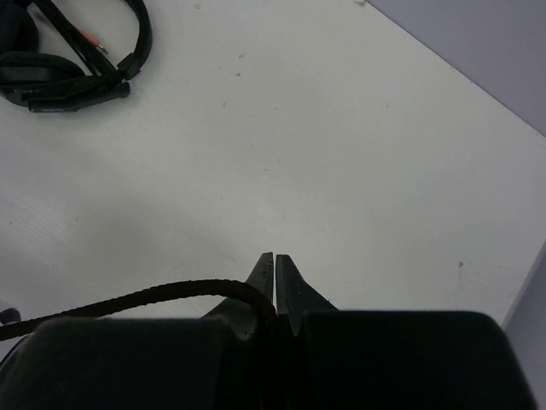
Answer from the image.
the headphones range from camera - 0.369 m
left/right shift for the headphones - left by 0.253 m
